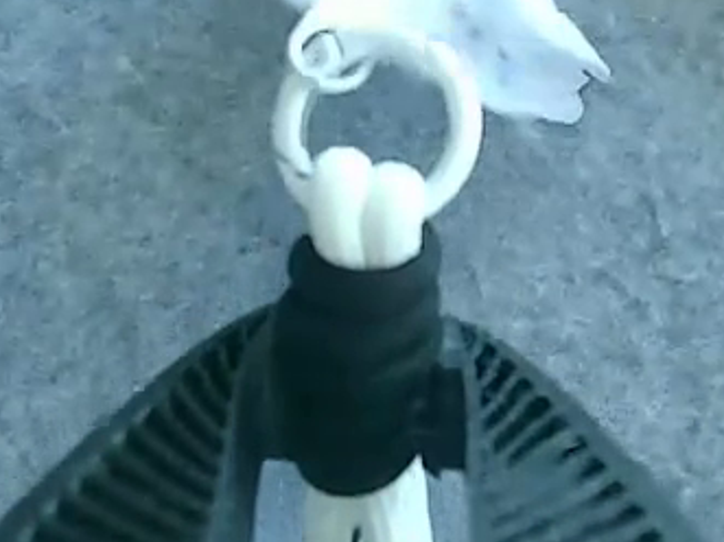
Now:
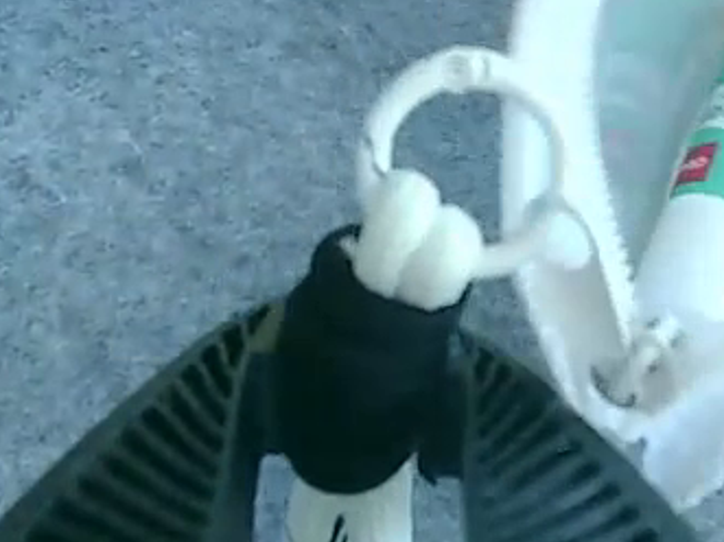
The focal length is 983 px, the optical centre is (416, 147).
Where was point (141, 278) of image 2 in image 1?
[146, 213]
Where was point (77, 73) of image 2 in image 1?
out of view
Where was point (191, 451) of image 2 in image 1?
on the gripper
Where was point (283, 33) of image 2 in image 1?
out of view
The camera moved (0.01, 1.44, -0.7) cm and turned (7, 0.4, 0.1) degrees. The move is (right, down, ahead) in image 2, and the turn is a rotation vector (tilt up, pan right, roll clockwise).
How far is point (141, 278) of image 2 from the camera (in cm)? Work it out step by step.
Same point in image 1: (146, 213)
Lens distortion: small
Without the rotation = (146, 213) rotated by (-7, -0.4, -0.1) degrees = (134, 336)
Disparity in y = 336 − 278 = 58 px
Pixels from centre = 336 − 147 = 189 px
Depth = (focal length × move down − pixels from centre × move ahead) ÷ disparity = (983 × 1.44 − 189 × (-0.7)) ÷ 58 = (1415.52 − (-132.3)) ÷ 58 = 1547.82 ÷ 58 = 26.7 cm
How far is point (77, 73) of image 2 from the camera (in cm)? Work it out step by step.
Same point in image 1: out of view, so can't triangulate
Estimated depth ≈ 32.3 cm
